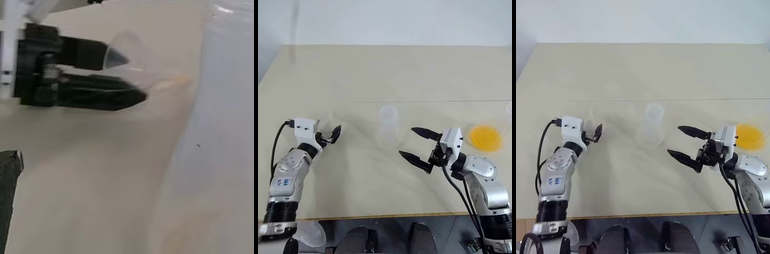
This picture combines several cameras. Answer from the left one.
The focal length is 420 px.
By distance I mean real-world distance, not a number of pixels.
the spot at <87, 95>–the spot at <83, 60> distance: 4.7 centimetres.
camera depth of the spot at <92, 82>: 32.9 centimetres.
camera depth of the spot at <7, 166>: 9.4 centimetres.
